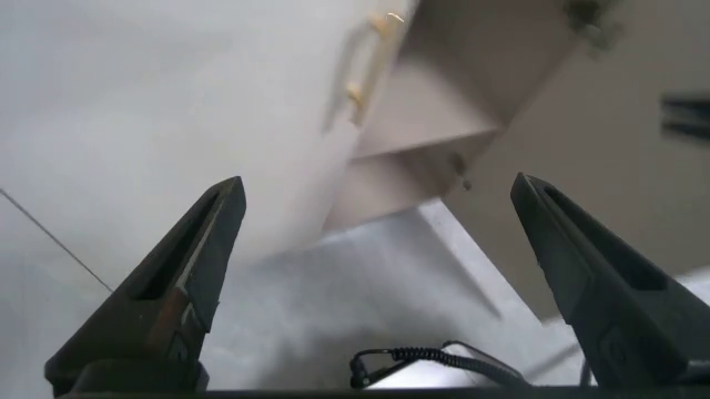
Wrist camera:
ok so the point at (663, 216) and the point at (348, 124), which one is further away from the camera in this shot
The point at (663, 216).
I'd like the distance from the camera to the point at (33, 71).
9.5 in.
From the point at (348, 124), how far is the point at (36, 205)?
14.0 in.
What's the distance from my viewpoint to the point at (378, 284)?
37.9 in.
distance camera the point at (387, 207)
36.1 in.
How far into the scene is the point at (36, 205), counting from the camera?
14.4 in.
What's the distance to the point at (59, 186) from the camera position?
14.0 in.
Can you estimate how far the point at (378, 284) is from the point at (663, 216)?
24.2 in.
